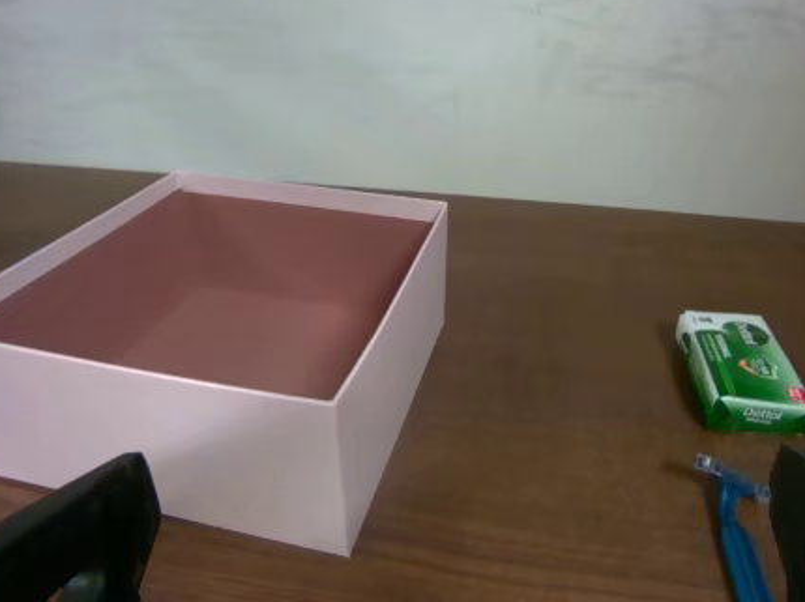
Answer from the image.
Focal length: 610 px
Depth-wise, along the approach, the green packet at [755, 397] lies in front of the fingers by 20.2 centimetres.
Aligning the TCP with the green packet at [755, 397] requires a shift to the right.
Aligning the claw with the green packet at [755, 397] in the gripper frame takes 16.8 centimetres to the right and 13.5 centimetres down.
